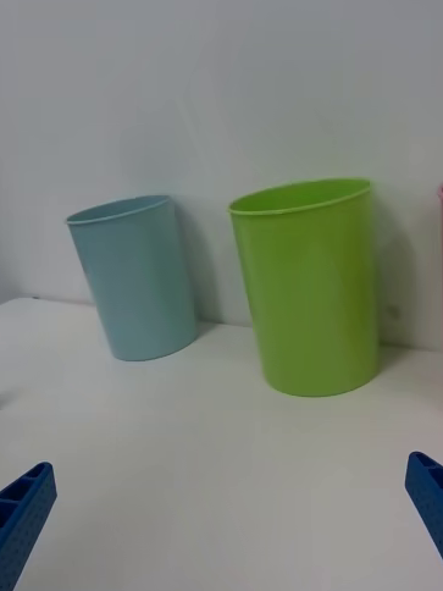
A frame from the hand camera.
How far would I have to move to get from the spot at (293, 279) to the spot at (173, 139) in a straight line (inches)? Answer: About 12.3in, straight-line.
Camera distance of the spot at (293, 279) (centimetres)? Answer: I'd estimate 48.4cm.
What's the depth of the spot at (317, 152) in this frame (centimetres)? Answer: It's 56.4cm away.
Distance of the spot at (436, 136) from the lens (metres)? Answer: It's roughly 0.476m from the lens.
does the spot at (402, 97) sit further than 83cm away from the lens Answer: No.
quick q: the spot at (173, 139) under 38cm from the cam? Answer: No.
